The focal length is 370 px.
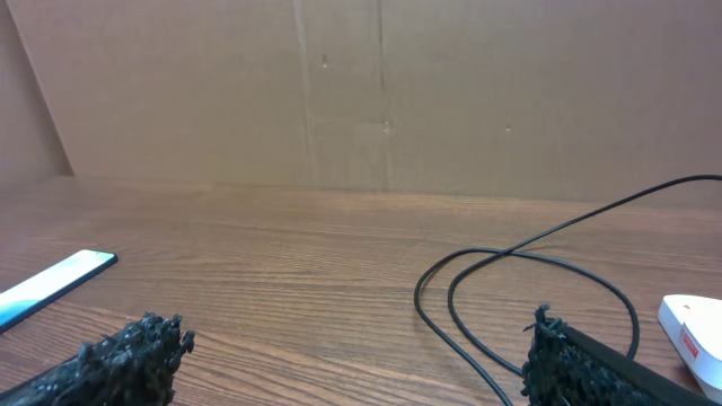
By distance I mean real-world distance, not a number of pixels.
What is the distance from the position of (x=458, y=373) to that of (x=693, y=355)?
0.164 m

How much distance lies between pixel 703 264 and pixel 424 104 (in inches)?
15.79

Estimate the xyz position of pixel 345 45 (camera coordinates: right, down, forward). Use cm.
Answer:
(-2.0, -25.0, 59.0)

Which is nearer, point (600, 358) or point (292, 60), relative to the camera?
point (600, 358)

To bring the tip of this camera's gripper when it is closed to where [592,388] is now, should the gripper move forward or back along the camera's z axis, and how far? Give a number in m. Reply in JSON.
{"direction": "back", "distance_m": 0.023}

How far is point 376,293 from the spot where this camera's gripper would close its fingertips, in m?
0.320

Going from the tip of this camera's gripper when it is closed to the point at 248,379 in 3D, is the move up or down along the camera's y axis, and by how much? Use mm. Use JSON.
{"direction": "down", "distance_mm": 119}

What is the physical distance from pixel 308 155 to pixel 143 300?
0.367 m

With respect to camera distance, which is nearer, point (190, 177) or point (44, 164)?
point (190, 177)

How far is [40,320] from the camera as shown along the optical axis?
40.9cm

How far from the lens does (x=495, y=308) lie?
0.369 meters

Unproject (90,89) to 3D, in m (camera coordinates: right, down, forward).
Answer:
(-0.585, -0.243, 0.794)

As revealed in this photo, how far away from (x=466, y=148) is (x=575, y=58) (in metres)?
0.191

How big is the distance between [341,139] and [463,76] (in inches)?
9.01

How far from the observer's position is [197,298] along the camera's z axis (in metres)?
0.424

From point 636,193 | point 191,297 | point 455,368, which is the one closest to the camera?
point 455,368

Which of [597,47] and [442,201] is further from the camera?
[442,201]

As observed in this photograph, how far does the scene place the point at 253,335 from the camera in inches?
14.24

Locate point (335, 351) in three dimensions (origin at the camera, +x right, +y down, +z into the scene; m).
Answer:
(-0.020, 0.138, 0.335)

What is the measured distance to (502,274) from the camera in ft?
1.370

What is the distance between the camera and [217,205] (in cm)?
67.2

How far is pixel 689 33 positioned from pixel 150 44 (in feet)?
2.810

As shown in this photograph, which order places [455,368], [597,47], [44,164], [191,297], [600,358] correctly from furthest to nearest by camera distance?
[44,164], [597,47], [191,297], [455,368], [600,358]

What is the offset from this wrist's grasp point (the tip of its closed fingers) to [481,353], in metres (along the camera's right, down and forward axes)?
(0.108, 0.099, 0.224)

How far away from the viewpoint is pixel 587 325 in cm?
33.9

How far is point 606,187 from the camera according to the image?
1.801 feet

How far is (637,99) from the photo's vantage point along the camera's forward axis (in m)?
0.496
